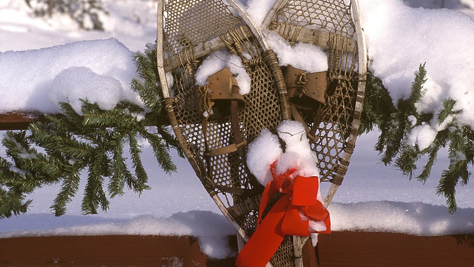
How far away does the brown leather binding near column 218, row 95 sit from the point where this was shot in centimetres? Digits only. Answer: 215
Which lies at the greater depth: pixel column 134, row 245 or the wooden snowshoe frame near column 346, row 51? Answer: pixel column 134, row 245
What is the Euclidean distance between the red ribbon tail near column 263, row 241 and the brown leather binding near column 218, row 95 in centimetres? Digits only. Answer: 46
What distance separates the red ribbon tail near column 263, row 241 from the camera in centimetres? Digits only. Answer: 215
